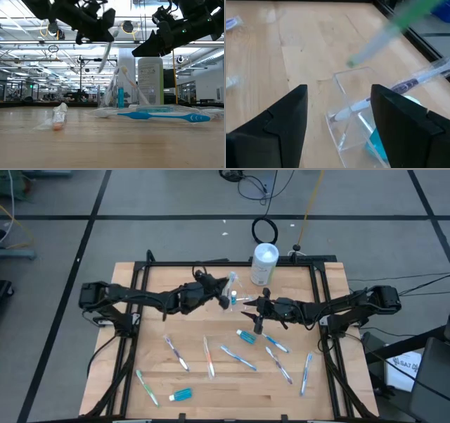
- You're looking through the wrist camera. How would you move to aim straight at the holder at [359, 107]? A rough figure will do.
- It needs 4 centimetres right and 9 centimetres down.
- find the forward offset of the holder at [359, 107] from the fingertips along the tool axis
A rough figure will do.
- I'd say 11 centimetres.
